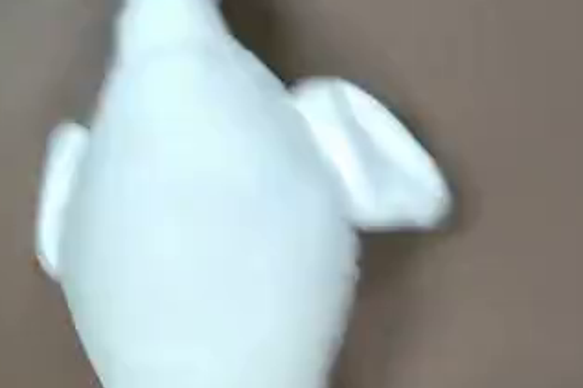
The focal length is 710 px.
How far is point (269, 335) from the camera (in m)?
0.229
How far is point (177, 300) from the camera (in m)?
0.222
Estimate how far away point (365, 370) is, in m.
0.311
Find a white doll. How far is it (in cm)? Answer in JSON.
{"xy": [210, 201], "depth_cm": 21.9}
